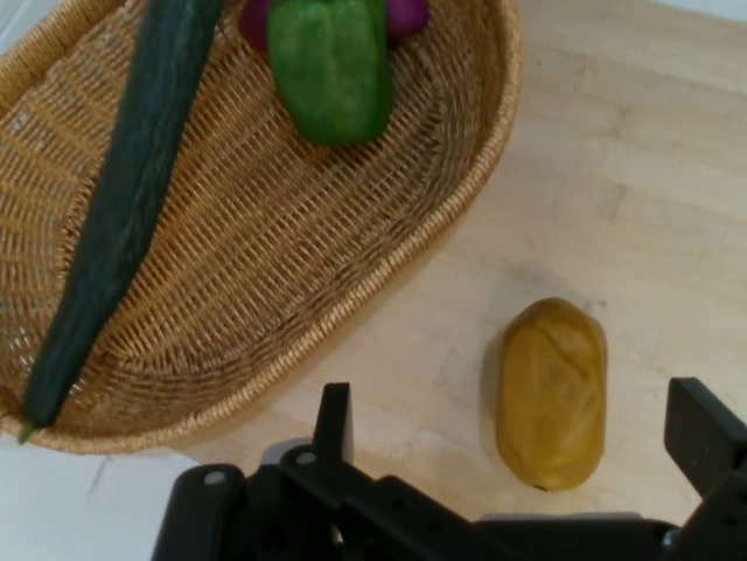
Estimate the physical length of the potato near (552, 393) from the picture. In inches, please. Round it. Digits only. 4
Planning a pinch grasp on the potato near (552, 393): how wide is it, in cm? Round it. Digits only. 5
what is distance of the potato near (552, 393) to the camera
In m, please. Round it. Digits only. 0.32
